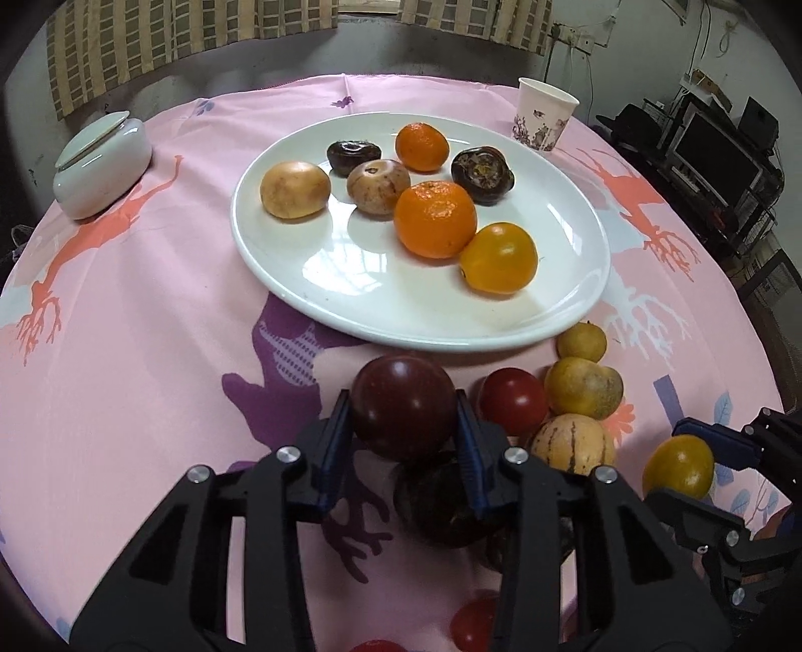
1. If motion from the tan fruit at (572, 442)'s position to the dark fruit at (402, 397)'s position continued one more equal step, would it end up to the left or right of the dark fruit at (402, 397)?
left
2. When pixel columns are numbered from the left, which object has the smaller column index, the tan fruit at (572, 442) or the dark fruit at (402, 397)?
the dark fruit
